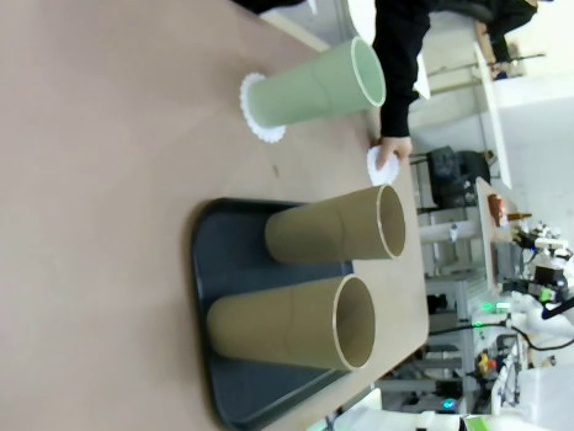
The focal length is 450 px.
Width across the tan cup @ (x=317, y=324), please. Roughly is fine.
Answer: Just about 3 inches.
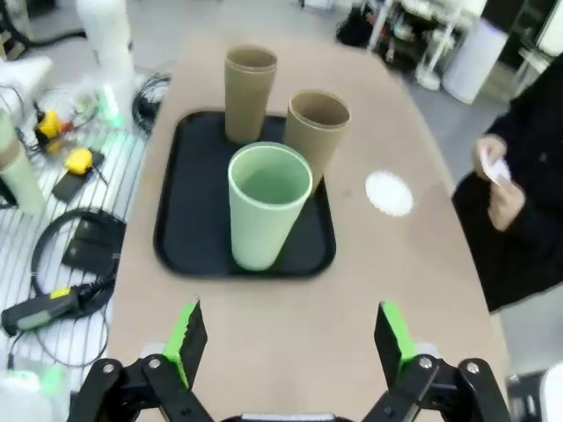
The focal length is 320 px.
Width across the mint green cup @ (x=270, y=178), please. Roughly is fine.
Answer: Just about 3 inches.
